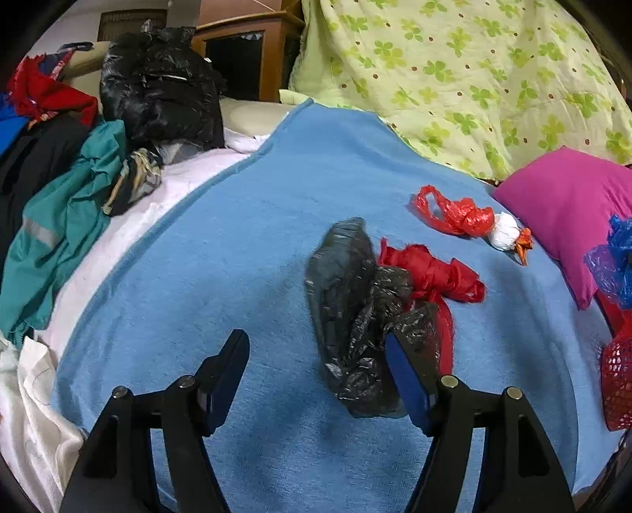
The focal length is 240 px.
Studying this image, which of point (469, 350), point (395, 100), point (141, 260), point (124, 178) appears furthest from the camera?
point (395, 100)

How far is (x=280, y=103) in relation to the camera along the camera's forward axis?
0.712 metres

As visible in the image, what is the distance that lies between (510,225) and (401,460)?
0.344 m

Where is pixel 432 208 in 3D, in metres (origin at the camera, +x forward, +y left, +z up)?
(0.347, -0.188, 0.100)

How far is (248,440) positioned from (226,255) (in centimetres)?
17.4

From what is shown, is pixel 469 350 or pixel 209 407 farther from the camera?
pixel 469 350

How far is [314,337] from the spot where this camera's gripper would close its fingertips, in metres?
0.052

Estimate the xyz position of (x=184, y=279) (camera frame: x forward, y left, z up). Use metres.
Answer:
(0.208, 0.125, -0.008)

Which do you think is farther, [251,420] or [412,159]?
[412,159]

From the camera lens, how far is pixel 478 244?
0.295 metres

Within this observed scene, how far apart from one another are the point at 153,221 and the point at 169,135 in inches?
10.29

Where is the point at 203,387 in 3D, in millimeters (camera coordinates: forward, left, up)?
(68, 38, -39)

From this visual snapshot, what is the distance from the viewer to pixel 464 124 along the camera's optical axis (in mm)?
640

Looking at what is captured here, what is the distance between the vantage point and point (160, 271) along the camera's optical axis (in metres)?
0.211

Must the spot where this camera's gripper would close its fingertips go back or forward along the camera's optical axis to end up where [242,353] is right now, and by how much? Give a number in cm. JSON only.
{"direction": "back", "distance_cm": 3.0}

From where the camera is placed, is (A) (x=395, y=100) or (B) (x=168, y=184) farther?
(A) (x=395, y=100)

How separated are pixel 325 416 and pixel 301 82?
105.4cm

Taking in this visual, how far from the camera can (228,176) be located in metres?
0.362

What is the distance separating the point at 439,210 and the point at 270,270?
0.284 metres

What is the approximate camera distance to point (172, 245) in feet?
0.780

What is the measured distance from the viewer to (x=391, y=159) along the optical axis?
0.473 metres

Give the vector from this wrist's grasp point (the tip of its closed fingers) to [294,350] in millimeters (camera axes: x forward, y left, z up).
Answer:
(41, 15, -23)

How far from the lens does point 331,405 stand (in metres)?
0.144

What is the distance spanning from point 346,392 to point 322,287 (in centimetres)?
6.1

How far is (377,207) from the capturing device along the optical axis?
0.328m

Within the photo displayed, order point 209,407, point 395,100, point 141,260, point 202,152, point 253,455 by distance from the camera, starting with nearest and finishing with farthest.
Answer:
point 209,407 → point 253,455 → point 141,260 → point 202,152 → point 395,100

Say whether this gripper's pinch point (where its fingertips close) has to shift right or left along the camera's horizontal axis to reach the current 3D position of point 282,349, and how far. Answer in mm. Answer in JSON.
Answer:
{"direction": "left", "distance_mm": 24}
